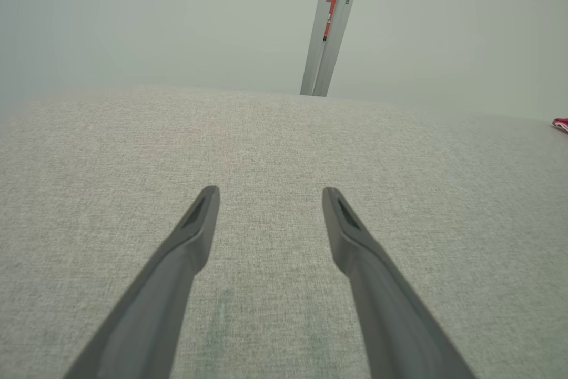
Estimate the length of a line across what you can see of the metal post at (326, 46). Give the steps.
Real size ≈ 7.7 cm
Endpoints: (309, 43), (339, 49)
Size in the image = sqrt((339 - 309)^2 + (49 - 43)^2) = 31 px
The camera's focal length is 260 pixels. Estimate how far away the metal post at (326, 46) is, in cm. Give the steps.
Depth = focal length * real size / size in the image = 260 * 7.7 / 31 = 64.6 cm
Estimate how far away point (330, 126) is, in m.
0.301
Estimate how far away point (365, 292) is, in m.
0.067
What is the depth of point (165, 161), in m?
0.223
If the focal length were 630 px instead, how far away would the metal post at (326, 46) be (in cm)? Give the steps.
Depth = focal length * real size / size in the image = 630 * 7.7 / 31 = 156.5 cm
